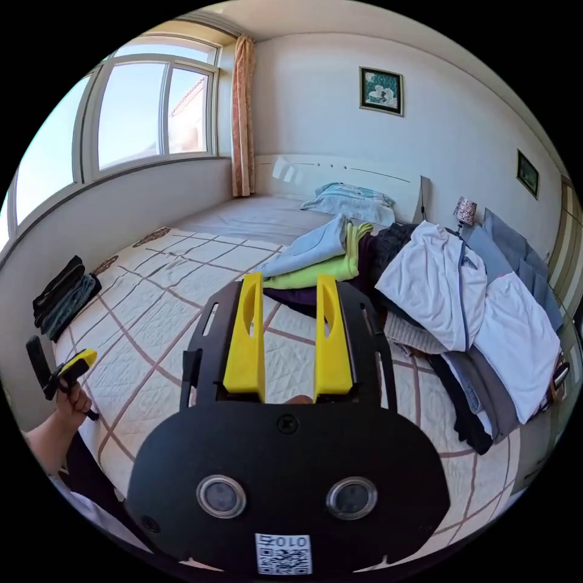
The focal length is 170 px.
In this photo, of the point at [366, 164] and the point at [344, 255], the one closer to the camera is the point at [344, 255].
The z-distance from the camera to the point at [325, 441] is 4.0 cm.
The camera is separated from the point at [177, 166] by 84.9 cm.
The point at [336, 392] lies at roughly 6.0 cm from the camera.
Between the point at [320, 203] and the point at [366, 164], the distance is 69.7 cm.
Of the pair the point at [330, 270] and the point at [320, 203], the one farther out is the point at [320, 203].
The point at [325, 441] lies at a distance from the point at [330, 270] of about 29.4 cm.
